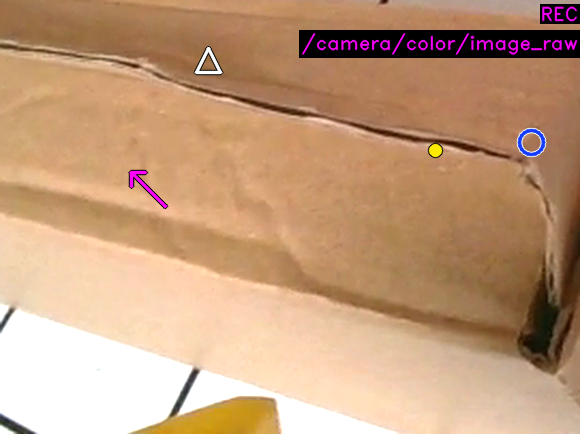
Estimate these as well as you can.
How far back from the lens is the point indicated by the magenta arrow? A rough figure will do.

0.16 metres.

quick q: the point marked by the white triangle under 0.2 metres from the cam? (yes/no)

Yes.

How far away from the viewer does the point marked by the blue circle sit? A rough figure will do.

0.12 metres.

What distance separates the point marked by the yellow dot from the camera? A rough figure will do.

0.13 metres.

